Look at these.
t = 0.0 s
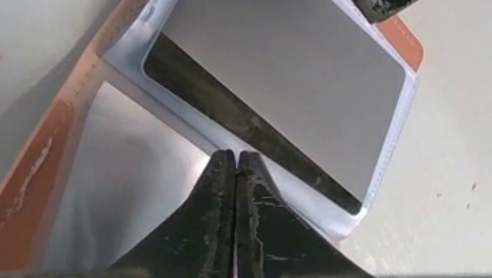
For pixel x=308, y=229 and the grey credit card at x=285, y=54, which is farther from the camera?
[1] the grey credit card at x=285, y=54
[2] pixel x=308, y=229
1

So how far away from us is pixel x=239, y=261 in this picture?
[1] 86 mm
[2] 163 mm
1

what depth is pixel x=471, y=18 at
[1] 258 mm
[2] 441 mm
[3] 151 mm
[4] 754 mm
1

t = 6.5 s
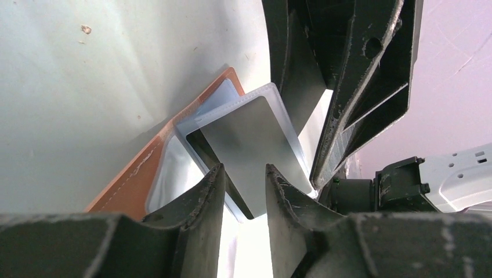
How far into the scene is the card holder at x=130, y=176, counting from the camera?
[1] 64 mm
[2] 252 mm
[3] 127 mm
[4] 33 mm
3

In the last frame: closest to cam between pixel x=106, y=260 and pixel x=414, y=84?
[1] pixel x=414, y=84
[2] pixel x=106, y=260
2

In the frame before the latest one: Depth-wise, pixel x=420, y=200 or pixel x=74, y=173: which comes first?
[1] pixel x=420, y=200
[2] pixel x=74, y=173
2

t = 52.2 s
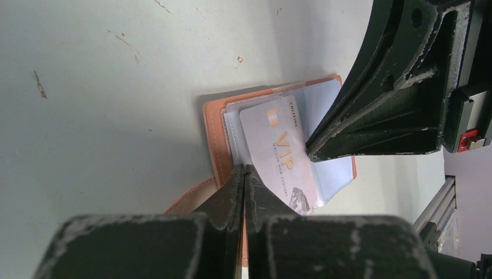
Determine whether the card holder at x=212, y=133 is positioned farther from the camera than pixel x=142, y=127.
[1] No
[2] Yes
2

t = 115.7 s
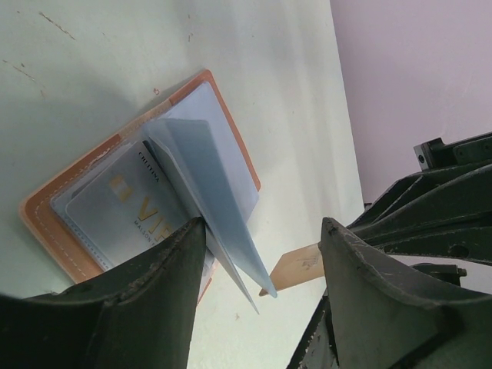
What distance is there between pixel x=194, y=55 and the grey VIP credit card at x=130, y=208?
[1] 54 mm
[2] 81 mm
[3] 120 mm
3

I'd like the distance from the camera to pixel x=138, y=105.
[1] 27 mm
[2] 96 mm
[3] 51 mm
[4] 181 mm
4

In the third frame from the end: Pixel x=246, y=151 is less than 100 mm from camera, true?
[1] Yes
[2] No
2

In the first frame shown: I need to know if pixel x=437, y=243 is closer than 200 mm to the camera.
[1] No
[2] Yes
1

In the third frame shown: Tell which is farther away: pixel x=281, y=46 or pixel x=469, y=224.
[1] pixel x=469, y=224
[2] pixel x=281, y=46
1

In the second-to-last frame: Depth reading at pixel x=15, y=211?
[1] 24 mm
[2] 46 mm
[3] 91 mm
3

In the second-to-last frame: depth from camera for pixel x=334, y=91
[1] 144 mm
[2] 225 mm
2

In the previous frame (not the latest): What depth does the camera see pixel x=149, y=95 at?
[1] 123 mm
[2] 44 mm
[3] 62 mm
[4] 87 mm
1

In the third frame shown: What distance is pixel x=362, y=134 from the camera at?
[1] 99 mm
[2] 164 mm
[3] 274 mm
2

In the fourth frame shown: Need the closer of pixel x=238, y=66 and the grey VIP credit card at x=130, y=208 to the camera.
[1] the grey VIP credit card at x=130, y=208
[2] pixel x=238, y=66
1

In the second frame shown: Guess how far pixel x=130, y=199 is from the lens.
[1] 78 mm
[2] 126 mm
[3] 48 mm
2

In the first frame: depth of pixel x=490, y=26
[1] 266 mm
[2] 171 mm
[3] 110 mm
1

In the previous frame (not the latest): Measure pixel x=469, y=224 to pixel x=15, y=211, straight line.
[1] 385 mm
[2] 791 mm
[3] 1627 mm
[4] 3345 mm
2

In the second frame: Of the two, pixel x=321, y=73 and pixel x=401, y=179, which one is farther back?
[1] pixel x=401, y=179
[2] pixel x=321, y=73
1

